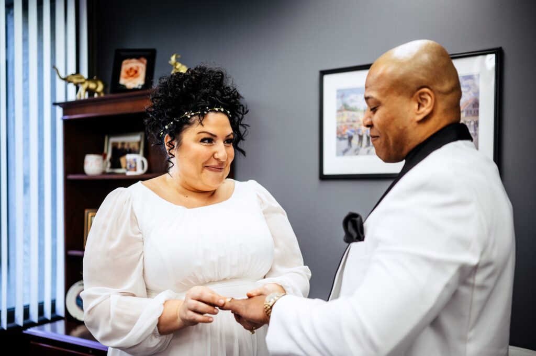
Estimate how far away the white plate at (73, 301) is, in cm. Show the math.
Opposite edges: (80, 280), (80, 321)
True span ≈ 26.9 cm
Apparent span = 321 − 280 = 41 px
Focal length ≈ 420 px
Depth = focal length × true span ÷ apparent span = 420 × 26.9 ÷ 41 = 275.6 cm
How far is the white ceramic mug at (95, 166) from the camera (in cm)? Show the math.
Opposite edges: (93, 154), (93, 175)
True span ≈ 14.3 cm
Apparent span = 175 − 154 = 21 px
Depth = focal length × true span ÷ apparent span = 420 × 14.3 ÷ 21 = 286.0 cm
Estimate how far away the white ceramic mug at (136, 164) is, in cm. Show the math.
Opposite edges: (125, 164), (148, 164)
True span ≈ 14.1 cm
Apparent span = 148 − 125 = 23 px
Depth = focal length × true span ÷ apparent span = 420 × 14.1 ÷ 23 = 257.5 cm
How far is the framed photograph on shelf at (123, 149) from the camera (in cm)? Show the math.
Opposite edges: (124, 133), (124, 172)
True span ≈ 26.8 cm
Apparent span = 172 − 133 = 39 px
Depth = focal length × true span ÷ apparent span = 420 × 26.8 ÷ 39 = 288.6 cm
